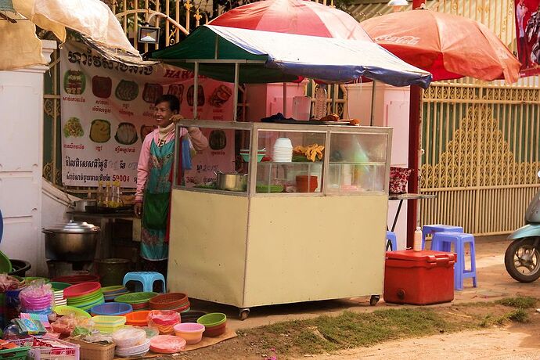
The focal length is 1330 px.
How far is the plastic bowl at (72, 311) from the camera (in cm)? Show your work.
Edges: (53, 310), (89, 313)
Real size: about 27.8 cm
Size in pixels = sqrt((89 - 53)^2 + (313 - 310)^2) = 36 px
Depth = focal length * real size / size in pixels = 1330 * 27.8 / 36 = 1027.1 cm
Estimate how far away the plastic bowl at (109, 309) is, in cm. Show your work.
Edges: (91, 308), (132, 308)
Real size: about 33.9 cm
Size in pixels = 132 - 91 = 41 px
Depth = focal length * real size / size in pixels = 1330 * 33.9 / 41 = 1099.7 cm
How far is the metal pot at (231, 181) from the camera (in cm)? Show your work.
Edges: (215, 180), (247, 183)
Real size: about 27.7 cm
Size in pixels = sqrt((247 - 215)^2 + (183 - 180)^2) = 32 px
Depth = focal length * real size / size in pixels = 1330 * 27.7 / 32 = 1151.3 cm
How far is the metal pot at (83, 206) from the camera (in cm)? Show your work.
Edges: (74, 204), (96, 204)
Real size: about 22.2 cm
Size in pixels = 96 - 74 = 22 px
Depth = focal length * real size / size in pixels = 1330 * 22.2 / 22 = 1342.1 cm
